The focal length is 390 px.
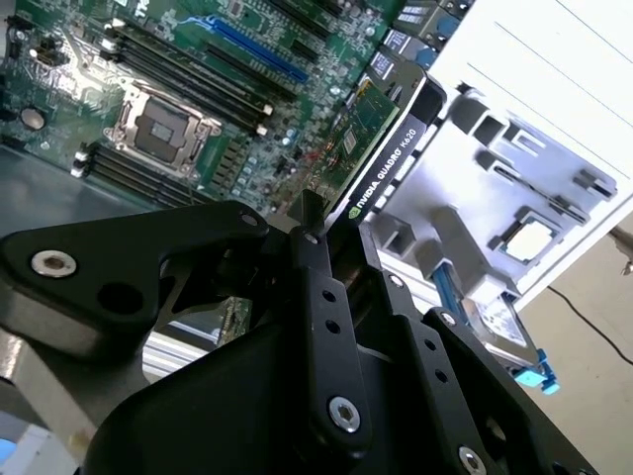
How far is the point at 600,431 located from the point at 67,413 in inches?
109.44

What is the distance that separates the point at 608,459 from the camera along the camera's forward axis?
224.2 cm

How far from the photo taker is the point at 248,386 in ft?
0.226

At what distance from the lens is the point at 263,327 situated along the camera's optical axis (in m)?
0.086

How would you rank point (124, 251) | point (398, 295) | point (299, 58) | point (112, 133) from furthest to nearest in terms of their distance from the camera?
point (112, 133) → point (299, 58) → point (398, 295) → point (124, 251)

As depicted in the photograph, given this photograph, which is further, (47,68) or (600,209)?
(600,209)

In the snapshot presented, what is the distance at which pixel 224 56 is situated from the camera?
13.85 inches

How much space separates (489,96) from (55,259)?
421 mm

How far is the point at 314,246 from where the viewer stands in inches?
4.50

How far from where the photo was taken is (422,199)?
0.448 meters

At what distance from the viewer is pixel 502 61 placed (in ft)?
1.237

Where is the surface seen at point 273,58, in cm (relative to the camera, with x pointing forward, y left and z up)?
(35.3, 3.8, 16.1)

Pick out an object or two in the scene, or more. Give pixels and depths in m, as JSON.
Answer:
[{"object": "gpu", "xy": [376, 139], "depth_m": 0.124}]

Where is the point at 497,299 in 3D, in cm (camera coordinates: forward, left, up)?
(46.0, -21.6, -7.4)

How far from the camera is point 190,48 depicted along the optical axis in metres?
0.349

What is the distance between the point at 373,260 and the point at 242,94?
0.292 meters

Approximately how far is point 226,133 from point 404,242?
8.84 inches

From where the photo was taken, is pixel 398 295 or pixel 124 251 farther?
pixel 398 295
